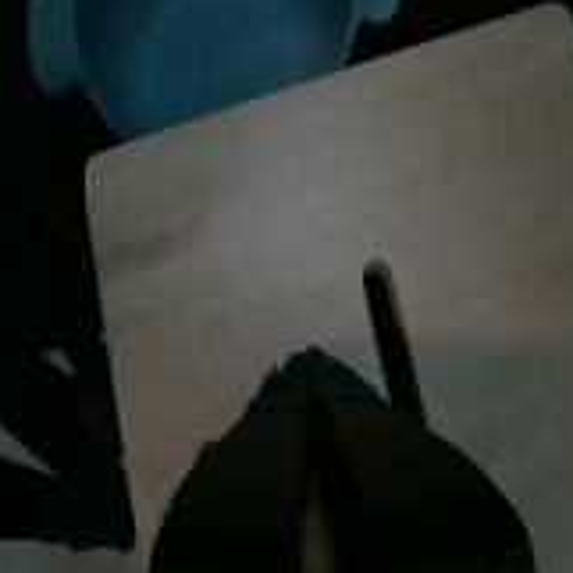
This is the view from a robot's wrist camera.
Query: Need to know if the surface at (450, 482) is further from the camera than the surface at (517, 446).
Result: no
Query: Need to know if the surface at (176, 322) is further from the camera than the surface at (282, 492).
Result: yes
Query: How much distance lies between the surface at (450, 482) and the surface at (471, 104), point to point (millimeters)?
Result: 91 millimeters
